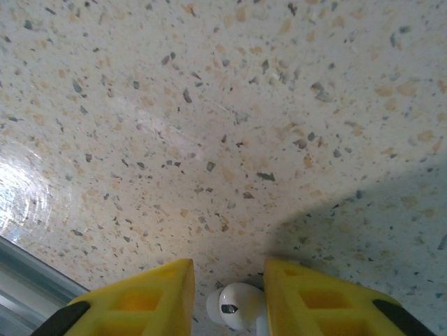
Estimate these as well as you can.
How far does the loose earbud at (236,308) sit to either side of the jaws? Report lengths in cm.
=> Estimate: 0.3 centimeters to the right.
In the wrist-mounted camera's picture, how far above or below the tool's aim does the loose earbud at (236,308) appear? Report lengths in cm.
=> 1.3 centimeters down in the wrist view.
